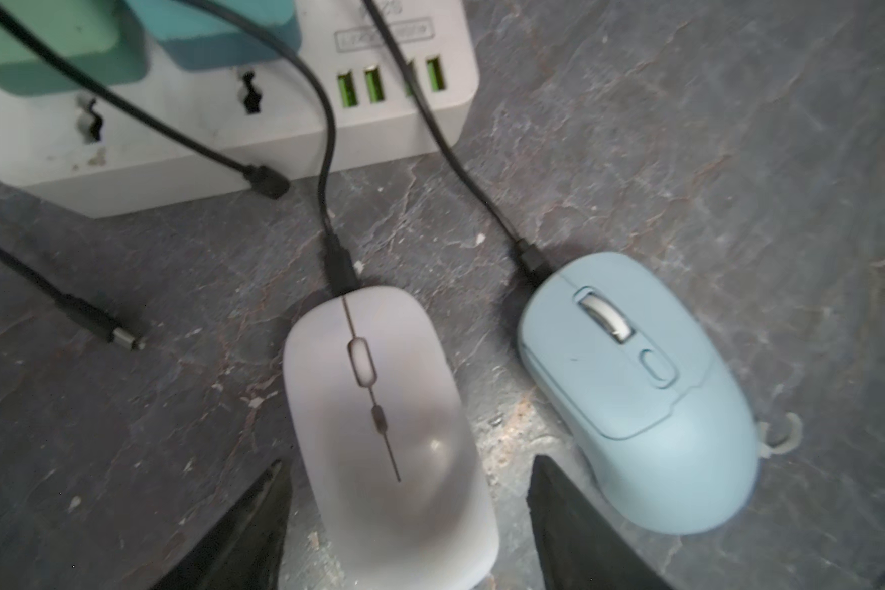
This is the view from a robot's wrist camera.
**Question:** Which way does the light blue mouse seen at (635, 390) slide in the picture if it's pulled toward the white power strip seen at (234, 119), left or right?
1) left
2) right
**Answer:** 1)

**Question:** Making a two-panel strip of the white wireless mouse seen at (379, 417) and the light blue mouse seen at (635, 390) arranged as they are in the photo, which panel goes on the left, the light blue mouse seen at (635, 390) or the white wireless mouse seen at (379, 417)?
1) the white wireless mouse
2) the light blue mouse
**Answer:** 1)

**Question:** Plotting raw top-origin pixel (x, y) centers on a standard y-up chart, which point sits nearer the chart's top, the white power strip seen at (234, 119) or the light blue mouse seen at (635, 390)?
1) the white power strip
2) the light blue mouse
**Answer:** 2)

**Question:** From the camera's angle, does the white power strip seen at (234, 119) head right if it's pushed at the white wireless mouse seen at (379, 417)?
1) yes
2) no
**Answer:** 1)

